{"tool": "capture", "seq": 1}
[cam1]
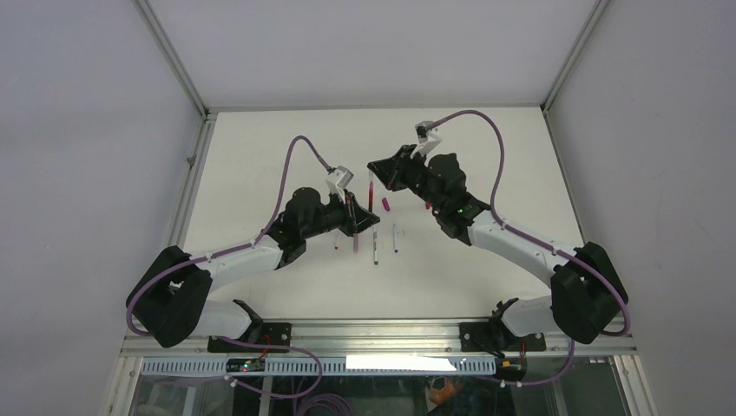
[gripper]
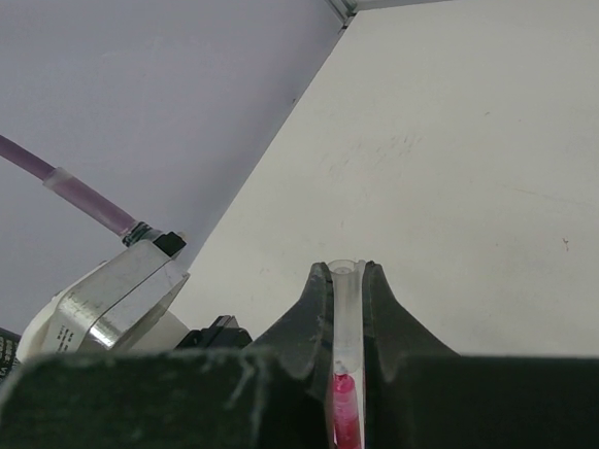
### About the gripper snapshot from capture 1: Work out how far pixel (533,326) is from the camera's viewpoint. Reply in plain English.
Pixel (533,326) appears at a camera distance of 32.4 centimetres.

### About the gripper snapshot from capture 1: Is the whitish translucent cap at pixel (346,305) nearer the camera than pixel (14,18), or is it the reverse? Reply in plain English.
Checking the whitish translucent cap at pixel (346,305) against pixel (14,18), the one with less depth is the whitish translucent cap at pixel (346,305).

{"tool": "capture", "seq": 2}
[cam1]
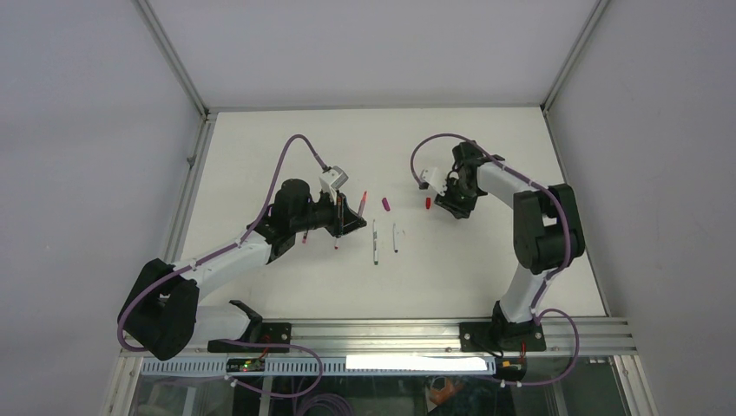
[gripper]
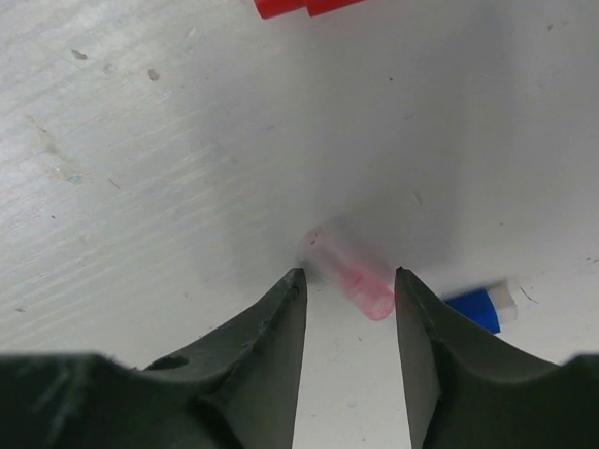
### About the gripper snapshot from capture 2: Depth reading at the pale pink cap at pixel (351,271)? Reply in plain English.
The range from the camera to the pale pink cap at pixel (351,271) is 15.4 centimetres.

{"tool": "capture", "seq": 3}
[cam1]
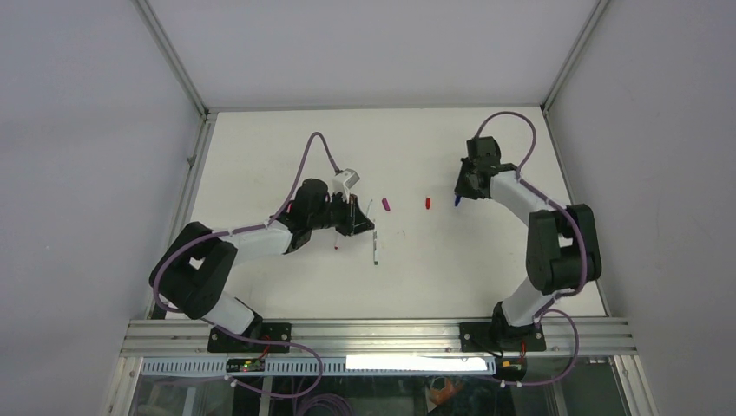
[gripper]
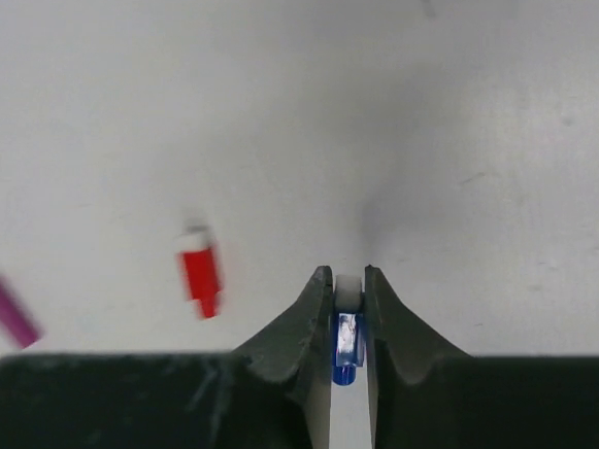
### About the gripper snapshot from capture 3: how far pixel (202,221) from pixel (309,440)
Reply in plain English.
The distance of pixel (202,221) from pixel (309,440) is about 15.5 centimetres.

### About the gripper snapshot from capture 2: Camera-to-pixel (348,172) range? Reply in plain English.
Measured from the camera, pixel (348,172) is 13.2 centimetres away.

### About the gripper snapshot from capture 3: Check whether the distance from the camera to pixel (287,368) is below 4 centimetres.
no

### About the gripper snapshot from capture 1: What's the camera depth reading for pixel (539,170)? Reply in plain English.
Pixel (539,170) has a depth from the camera of 38.1 centimetres.

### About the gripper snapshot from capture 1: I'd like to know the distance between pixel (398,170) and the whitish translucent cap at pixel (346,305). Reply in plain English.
Going straight from pixel (398,170) to the whitish translucent cap at pixel (346,305) covers 41.9 centimetres.

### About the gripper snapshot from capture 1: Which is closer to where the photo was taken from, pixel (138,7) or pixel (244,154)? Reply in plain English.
Comparing pixel (138,7) and pixel (244,154), the smaller distance from the camera belongs to pixel (138,7).

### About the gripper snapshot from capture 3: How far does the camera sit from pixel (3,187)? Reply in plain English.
The estimated depth of pixel (3,187) from the camera is 23.8 centimetres.

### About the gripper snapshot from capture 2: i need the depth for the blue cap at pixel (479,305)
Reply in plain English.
The camera's distance to the blue cap at pixel (479,305) comes out to 15.3 centimetres.

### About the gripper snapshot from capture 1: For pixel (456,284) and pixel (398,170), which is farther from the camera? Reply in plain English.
Looking at pixel (456,284) and pixel (398,170), the one further back is pixel (398,170).

